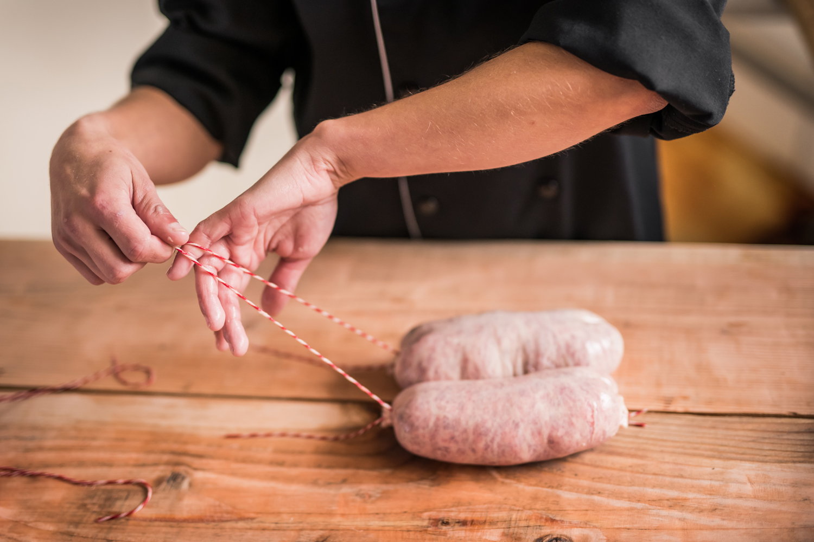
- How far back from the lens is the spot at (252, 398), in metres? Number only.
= 0.532
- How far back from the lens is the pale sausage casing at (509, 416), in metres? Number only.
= 0.445
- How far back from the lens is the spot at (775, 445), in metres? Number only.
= 0.463
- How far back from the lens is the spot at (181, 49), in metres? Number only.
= 0.584
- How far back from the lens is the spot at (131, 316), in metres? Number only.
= 0.618
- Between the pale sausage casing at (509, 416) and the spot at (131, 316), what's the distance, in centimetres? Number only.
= 35.0
